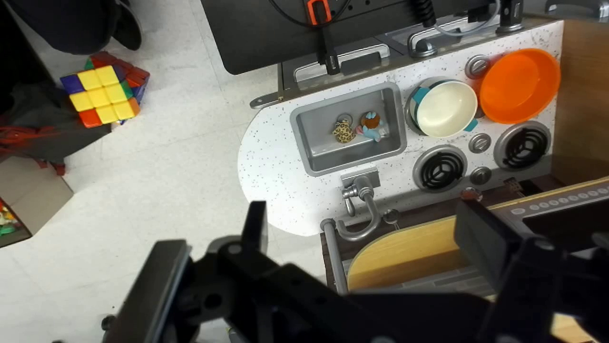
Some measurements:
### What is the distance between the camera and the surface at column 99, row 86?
116.8 centimetres

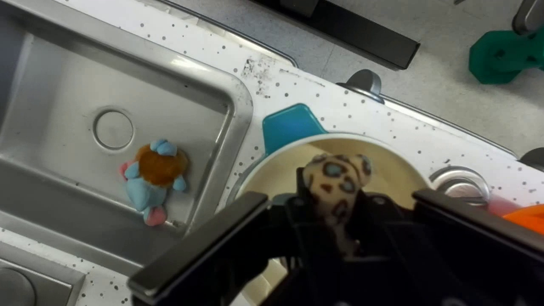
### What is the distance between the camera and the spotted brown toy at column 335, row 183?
13.5 centimetres

